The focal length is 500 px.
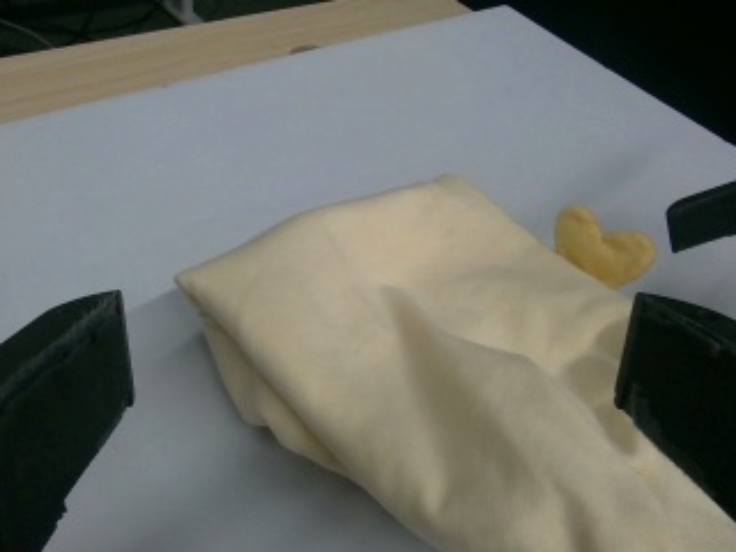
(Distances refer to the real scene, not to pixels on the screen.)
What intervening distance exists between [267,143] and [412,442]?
0.698 ft

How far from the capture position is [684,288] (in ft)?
1.054

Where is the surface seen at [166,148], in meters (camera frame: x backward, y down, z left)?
(-0.278, -0.073, 0.116)

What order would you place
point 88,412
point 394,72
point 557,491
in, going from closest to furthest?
point 88,412 → point 557,491 → point 394,72

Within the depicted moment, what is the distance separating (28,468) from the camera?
2.27 inches

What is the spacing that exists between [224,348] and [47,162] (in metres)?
0.157

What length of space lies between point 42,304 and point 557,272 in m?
0.227

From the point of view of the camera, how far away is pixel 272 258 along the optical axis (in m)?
0.196

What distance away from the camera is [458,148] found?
0.356 m

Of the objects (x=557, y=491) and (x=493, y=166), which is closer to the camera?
(x=557, y=491)

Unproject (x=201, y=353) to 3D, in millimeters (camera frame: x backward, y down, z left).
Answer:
(-209, 33, 72)

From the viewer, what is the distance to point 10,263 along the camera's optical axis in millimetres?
209

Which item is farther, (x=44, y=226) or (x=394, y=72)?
(x=394, y=72)

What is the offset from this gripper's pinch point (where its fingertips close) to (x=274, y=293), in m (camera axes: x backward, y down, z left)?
(-0.072, -0.001, 0.036)

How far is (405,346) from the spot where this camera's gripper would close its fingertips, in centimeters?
8.1

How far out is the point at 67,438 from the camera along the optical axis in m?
0.066

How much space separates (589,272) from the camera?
23.3 cm

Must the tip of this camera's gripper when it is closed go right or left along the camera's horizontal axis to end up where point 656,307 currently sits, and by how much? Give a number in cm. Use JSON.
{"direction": "right", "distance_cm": 4.2}

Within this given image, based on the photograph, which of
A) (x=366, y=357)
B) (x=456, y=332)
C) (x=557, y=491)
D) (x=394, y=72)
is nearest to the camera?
(x=557, y=491)

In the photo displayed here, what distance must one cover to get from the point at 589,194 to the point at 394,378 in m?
0.251

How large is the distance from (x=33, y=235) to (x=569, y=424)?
0.235 metres

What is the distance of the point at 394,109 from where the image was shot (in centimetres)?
36.5

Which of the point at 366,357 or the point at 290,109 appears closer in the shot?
the point at 366,357

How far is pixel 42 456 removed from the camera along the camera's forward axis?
0.198ft

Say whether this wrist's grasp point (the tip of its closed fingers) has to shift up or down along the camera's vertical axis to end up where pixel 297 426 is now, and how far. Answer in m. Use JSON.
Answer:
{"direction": "down", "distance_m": 0.044}

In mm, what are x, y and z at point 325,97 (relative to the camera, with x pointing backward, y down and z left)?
(-352, -126, 31)

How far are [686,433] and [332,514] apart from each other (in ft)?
0.468
